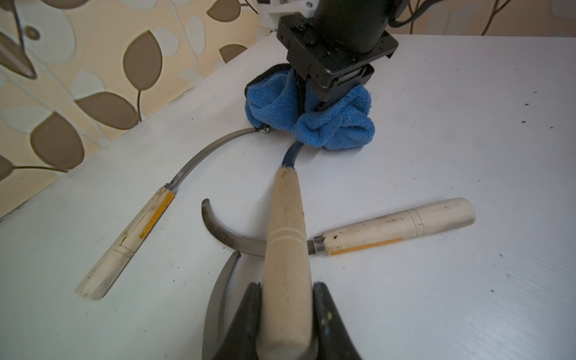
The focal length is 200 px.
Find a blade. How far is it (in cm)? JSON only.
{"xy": [213, 338], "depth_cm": 16.6}
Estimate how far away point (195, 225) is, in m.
0.243
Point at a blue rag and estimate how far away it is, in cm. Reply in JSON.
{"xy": [334, 128], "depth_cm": 22.6}
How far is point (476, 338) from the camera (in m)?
0.136
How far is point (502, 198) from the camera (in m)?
0.188
